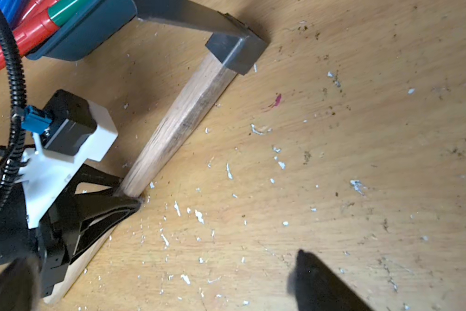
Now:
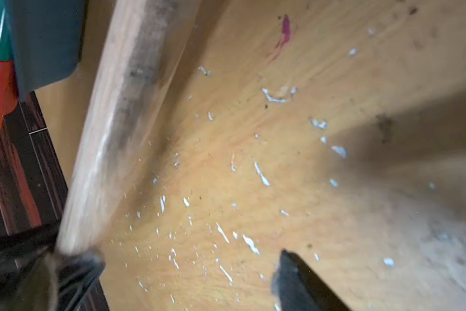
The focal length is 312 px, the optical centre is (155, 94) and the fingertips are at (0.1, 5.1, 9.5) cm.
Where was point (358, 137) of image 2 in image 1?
[293, 159]
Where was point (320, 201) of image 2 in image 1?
[260, 189]
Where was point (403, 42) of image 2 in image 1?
[325, 124]
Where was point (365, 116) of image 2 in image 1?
[299, 150]
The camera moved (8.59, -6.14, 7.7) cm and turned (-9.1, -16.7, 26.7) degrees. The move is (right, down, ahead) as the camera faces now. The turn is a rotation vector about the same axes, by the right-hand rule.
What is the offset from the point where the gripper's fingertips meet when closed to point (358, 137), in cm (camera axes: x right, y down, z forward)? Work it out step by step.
Match in image 1: (293, 159)
Lens distortion: small
Without the rotation = (293, 159) rotated by (9.1, 16.7, -26.7) degrees = (425, 12)
Shift in y = 12 - 137 = -125 px
Pixels from centre = 12 - 94 = -82 px
Depth = (focal length · move down - pixels from centre · move ahead) / shift = (312 · (-6.14) - (-82) · 7.7) / (-125) = (-1915.68 - (-631.4)) / (-125) = -1284.28 / (-125) = 10.3 cm
Right of the camera = (x - centre x) · depth / focal length = (358 - 155) · 10.3 / 312 = 6.7 cm
Down from the camera = (y - centre y) · depth / focal length = (137 - 94) · 10.3 / 312 = 1.4 cm
From the fingertips = (right, down, depth) - fingertips = (6.7, 1.4, 10.3) - (0.1, 5.1, 9.5) = (6.6, -3.7, 0.8) cm
Between the fingers? no
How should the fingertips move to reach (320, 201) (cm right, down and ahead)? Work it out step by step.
Match in image 1: (260, 189)
Lens distortion: small
Without the rotation = (260, 189) rotated by (9.1, 16.7, -26.7) degrees = (395, 62)
Shift in y = 62 - 201 = -139 px
Pixels from centre = 62 - 94 = -32 px
Depth = (focal length · move down - pixels from centre · move ahead) / shift = (312 · (-6.14) - (-32) · 7.7) / (-139) = (-1915.68 - (-246.4)) / (-139) = -1669.28 / (-139) = 12.0 cm
Right of the camera ≈ 6.3 cm
Down from the camera ≈ 3.8 cm
From the fingertips = (right, down, depth) - fingertips = (6.3, 3.8, 12.0) - (0.1, 5.1, 9.5) = (6.2, -1.3, 2.5) cm
Between the fingers? no
